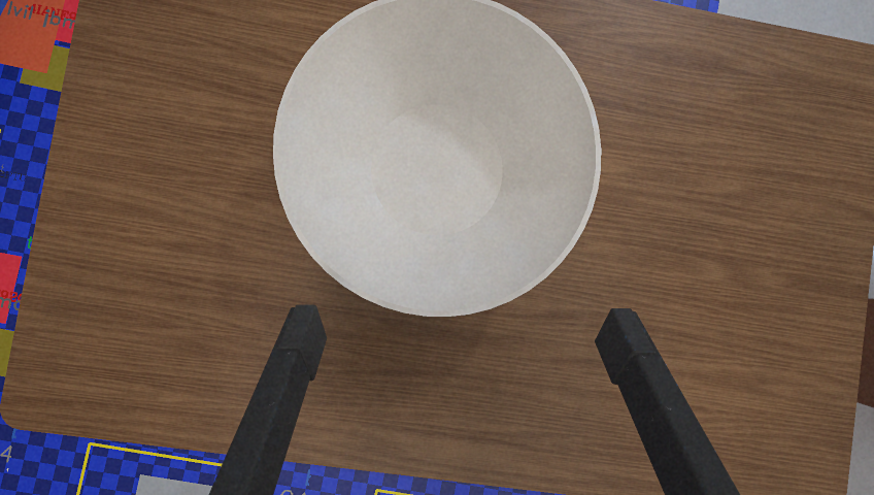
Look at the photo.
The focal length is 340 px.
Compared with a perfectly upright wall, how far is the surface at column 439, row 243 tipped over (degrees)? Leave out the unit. 55
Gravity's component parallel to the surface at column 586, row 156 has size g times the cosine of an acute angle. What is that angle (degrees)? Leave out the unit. 35
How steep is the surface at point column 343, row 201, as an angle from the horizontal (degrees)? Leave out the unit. 38
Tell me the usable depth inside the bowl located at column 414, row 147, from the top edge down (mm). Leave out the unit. 32
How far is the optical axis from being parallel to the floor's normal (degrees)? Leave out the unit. 4
